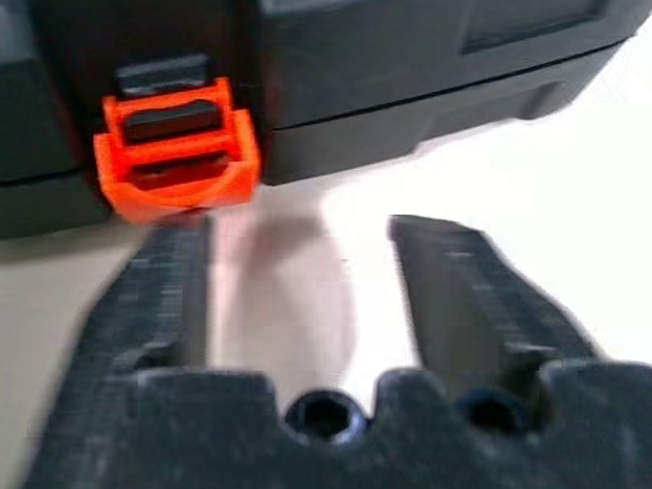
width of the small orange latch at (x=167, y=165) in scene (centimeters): 2.7
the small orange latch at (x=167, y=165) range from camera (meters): 0.102
